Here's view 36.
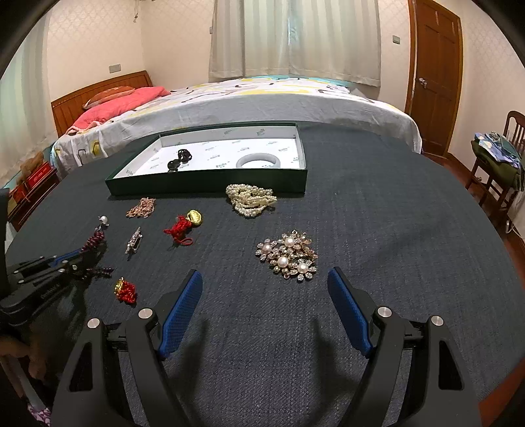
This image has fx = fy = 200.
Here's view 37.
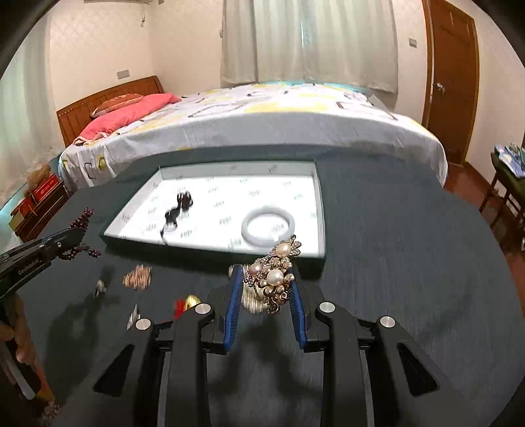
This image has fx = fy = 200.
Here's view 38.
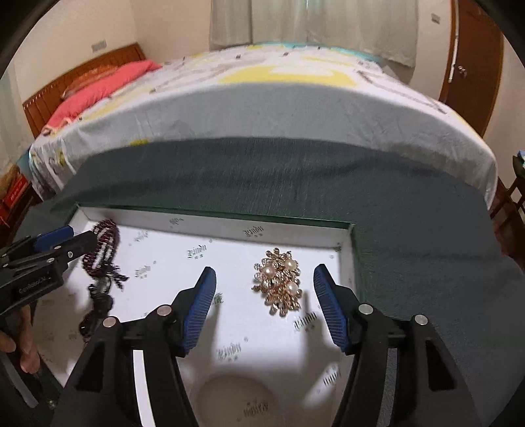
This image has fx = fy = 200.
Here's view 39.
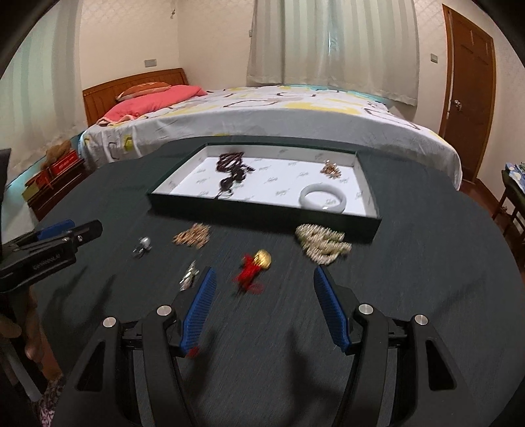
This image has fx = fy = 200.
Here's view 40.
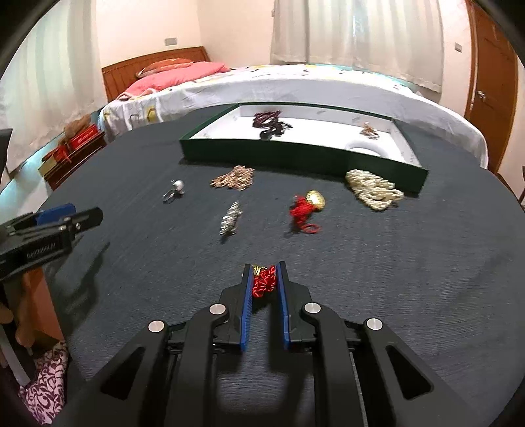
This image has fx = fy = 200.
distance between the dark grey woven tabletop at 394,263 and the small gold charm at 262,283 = 4.1 inches.
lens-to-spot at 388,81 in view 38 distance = 14.3 inches.
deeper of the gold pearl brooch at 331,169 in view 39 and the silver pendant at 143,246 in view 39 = The gold pearl brooch.
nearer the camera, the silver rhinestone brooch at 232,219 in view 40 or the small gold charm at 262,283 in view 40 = The small gold charm.
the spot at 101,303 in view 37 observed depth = 7.2 inches.
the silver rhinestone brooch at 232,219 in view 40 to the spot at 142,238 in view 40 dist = 3.7 inches.
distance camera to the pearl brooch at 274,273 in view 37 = 4.3 inches.
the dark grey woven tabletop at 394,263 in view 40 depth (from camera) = 5.2 inches.
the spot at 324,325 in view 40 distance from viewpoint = 2.5 inches.
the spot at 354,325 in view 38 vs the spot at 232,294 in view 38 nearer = The spot at 354,325 in view 38.
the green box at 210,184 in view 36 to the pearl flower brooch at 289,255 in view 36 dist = 5.6 inches.
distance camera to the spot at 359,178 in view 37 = 13.9 inches.
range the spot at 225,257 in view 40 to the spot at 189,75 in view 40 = 59.0 inches.
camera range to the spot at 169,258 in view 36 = 7.2 inches.
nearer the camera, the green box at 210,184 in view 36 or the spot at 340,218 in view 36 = The spot at 340,218 in view 36.
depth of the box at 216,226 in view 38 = 6.5 inches.
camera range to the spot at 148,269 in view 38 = 6.3 inches.
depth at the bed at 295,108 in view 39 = 21.1 inches.
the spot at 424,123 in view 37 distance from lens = 54.0 inches.
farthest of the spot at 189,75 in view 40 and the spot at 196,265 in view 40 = The spot at 189,75 in view 40.
